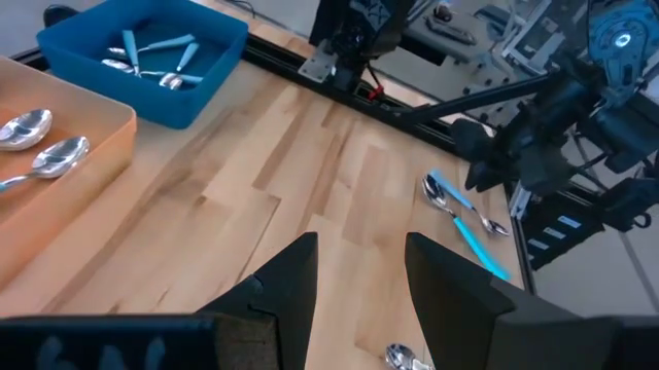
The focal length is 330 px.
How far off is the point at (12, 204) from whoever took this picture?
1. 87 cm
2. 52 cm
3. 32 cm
3
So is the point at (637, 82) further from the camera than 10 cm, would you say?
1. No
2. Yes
2
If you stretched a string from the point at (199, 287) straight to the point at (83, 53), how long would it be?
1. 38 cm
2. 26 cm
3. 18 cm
1
